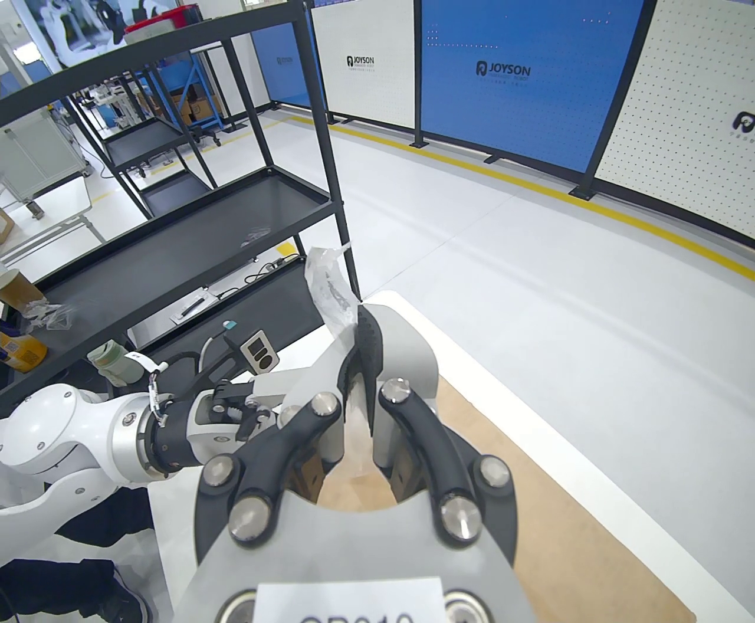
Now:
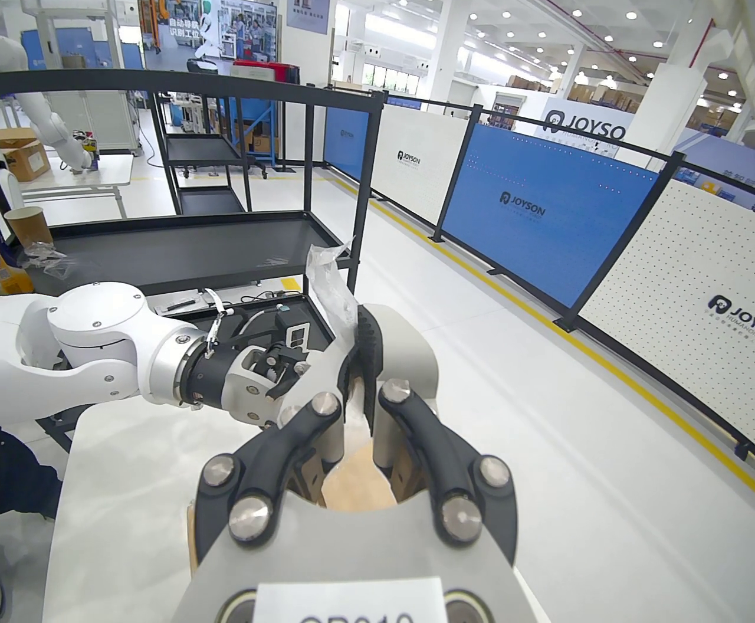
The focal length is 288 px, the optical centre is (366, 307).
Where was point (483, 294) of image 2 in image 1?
[486, 188]
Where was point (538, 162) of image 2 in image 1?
[508, 13]
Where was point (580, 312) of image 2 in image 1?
[597, 174]
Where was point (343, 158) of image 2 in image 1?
[290, 90]
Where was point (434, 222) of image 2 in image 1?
[411, 125]
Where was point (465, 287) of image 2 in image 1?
[466, 187]
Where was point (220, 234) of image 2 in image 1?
[196, 225]
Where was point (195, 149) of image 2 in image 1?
[138, 143]
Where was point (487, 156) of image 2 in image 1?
[448, 26]
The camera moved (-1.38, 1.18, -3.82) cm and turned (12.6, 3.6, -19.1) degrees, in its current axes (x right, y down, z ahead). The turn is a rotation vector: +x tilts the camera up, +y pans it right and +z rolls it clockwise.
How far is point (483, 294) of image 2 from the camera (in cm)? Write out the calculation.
In image 1: (486, 188)
Lens distortion: small
With the camera's turn undone = (486, 188) rotated by (-12.6, -3.6, 19.1) degrees = (480, 297)
Parallax in x = 480 − 483 = -3 px, too small to triangulate
Depth ≈ 213.9 cm
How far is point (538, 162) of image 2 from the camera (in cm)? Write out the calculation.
In image 1: (508, 13)
Lens distortion: too large to triangulate
Depth ≈ 186.6 cm
